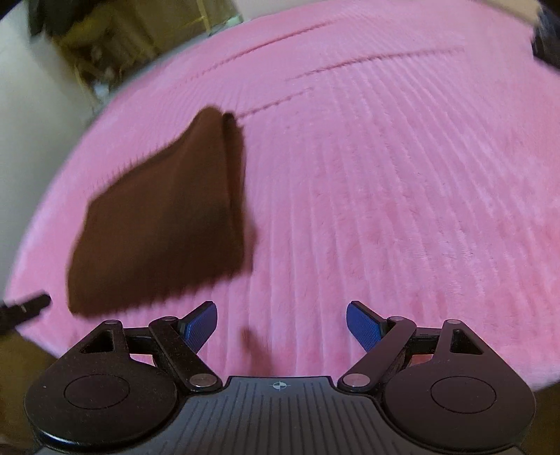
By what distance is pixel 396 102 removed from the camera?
25.5cm

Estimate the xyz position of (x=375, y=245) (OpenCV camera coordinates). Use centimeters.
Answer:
(7.3, 0.1, 18.3)

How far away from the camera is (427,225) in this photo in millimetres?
173

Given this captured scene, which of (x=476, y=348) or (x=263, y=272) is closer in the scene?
(x=476, y=348)

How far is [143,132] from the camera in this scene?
502 millimetres

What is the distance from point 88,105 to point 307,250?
222.9 centimetres

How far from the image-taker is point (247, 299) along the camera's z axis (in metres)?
0.199

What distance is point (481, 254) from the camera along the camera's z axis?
0.145 m

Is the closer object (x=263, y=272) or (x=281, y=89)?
(x=263, y=272)

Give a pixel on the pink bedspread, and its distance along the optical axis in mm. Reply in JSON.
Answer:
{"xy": [402, 193], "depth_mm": 195}

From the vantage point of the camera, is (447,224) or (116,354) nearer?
(116,354)

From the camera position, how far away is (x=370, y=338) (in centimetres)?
10.2

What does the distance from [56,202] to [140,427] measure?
84.5cm

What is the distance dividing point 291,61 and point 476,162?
39.8 centimetres

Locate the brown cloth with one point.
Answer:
(161, 224)

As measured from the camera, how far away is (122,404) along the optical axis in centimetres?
4.3

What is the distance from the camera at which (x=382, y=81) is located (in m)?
0.288

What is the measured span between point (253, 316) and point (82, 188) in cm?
59.4

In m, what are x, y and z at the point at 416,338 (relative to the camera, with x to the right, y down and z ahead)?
(0.051, 0.035, 0.081)
